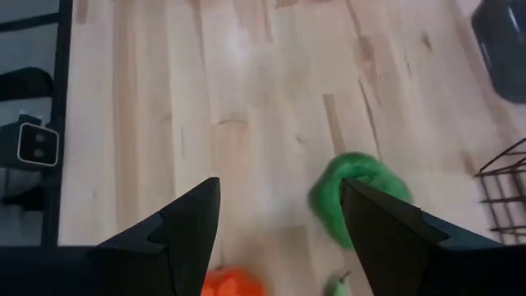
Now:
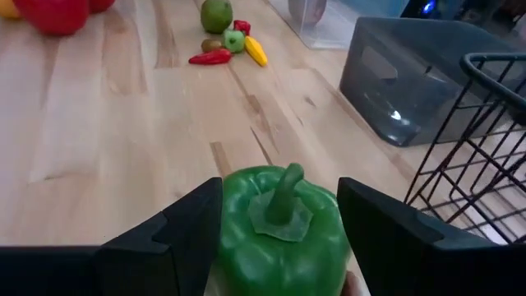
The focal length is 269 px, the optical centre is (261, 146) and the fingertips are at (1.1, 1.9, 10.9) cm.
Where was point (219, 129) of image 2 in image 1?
[332, 80]
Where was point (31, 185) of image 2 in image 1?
[213, 127]
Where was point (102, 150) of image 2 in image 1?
[247, 101]
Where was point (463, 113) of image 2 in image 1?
out of view
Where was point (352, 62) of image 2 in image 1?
out of view
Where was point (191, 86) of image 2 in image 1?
[308, 28]
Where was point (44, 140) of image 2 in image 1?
[212, 92]
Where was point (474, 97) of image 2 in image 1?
out of view
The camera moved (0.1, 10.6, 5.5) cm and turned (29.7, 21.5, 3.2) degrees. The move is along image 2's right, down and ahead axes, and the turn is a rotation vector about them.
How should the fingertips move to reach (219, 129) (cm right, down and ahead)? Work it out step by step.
In image 1: (332, 80)
Lens distortion: small
With the camera's turn undone = (332, 80) rotated by (-29.7, -21.5, -3.2) degrees = (228, 223)
Parallax in y = 223 - 129 = 94 px
Pixels from centre = 223 - 146 = 77 px
Depth = (focal length * move down - pixels from centre * move ahead) / parallax = (269 * 10.6 - 77 * 5.5) / 94 = (2851.4 - 423.5) / 94 = 2427.9 / 94 = 25.8 cm
Right of the camera = (x - centre x) * depth / focal length = (219 - 261) * 25.8 / 269 = -4.0 cm
Down from the camera = (y - centre y) * depth / focal length = (129 - 146) * 25.8 / 269 = -1.6 cm
From the fingertips = (right, down, depth) - fingertips = (-4.0, -1.6, 25.8) - (1.1, 1.9, 10.9) = (-5.1, -3.5, 14.9) cm
Between the fingers? no
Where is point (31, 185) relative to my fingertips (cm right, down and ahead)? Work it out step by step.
In image 1: (213, 127)
Lens distortion: small
With the camera's turn undone = (213, 127) rotated by (-29.7, -21.5, -3.2) degrees = (82, 294)
Parallax in y = 294 - 185 = 109 px
Pixels from centre = 294 - 146 = 148 px
Depth = (focal length * move down - pixels from centre * move ahead) / parallax = (269 * 10.6 - 148 * 5.5) / 109 = (2851.4 - 814) / 109 = 2037.4 / 109 = 18.7 cm
Right of the camera: about -16.2 cm
Down from the camera: about 2.8 cm
From the fingertips = (right, down, depth) - fingertips = (-16.2, 2.8, 18.7) - (1.1, 1.9, 10.9) = (-17.3, 0.9, 7.8) cm
Between the fingers? no
